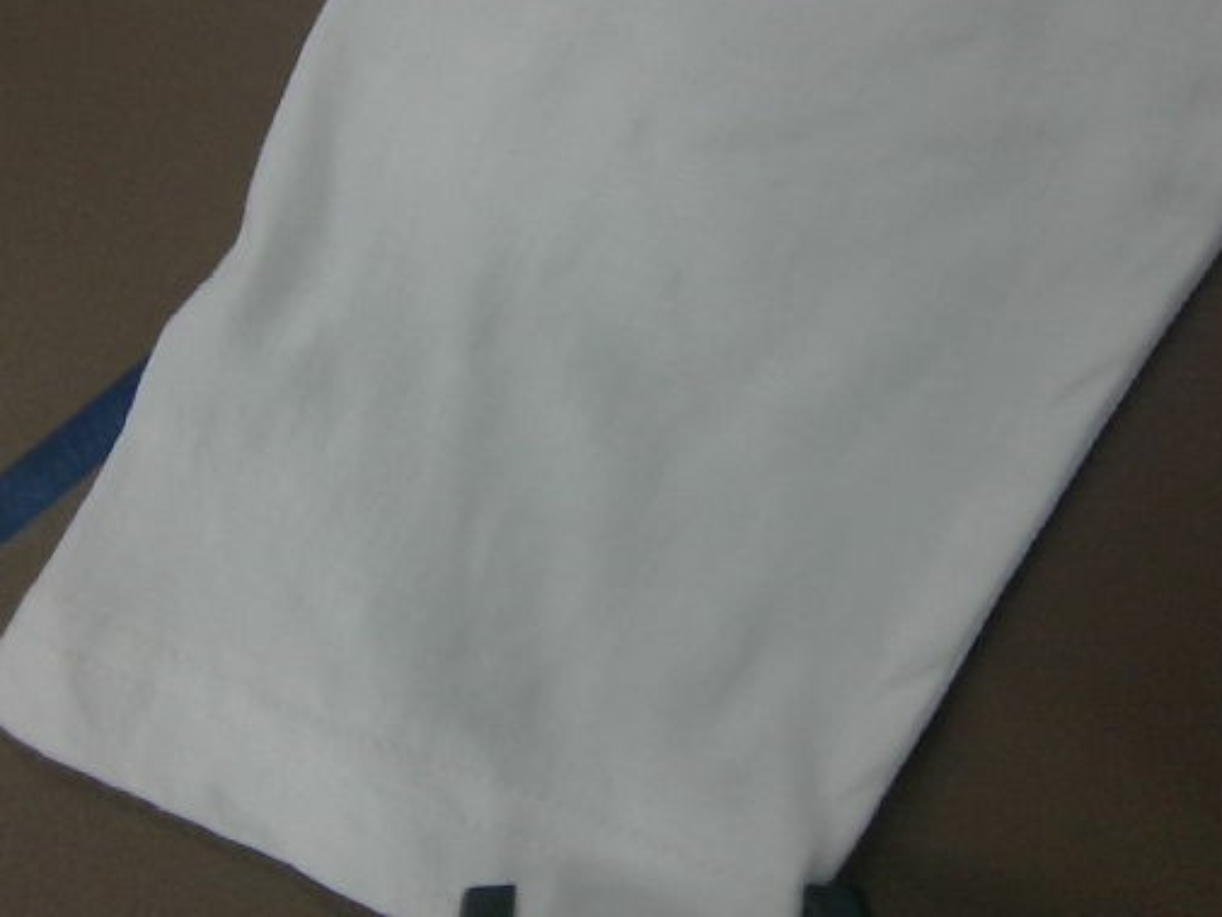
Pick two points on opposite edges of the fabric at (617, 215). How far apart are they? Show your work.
Real size ≈ 14.1 cm
Edges: (303, 54), (1083, 453)
Apparent size = √((1083 − 303)² + (453 − 54)²) = 876 px
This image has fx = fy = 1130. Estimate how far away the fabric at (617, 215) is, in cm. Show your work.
Depth = focal length × real size ÷ apparent size = 1130 × 14.1 ÷ 876 = 18.2 cm
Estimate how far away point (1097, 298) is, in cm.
17.0
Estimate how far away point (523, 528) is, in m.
0.173
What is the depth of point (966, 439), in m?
0.168
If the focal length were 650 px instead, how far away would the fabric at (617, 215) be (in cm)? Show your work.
Depth = focal length × real size ÷ apparent size = 650 × 14.1 ÷ 876 = 10.5 cm
